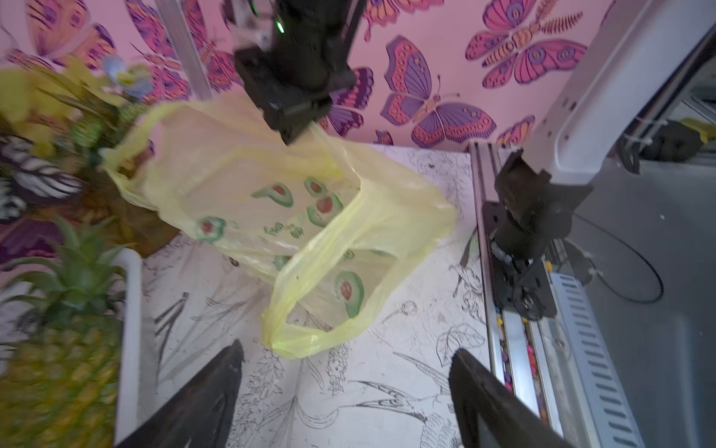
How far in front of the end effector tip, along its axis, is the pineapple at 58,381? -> Roughly 64 mm.
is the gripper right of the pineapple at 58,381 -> Yes.
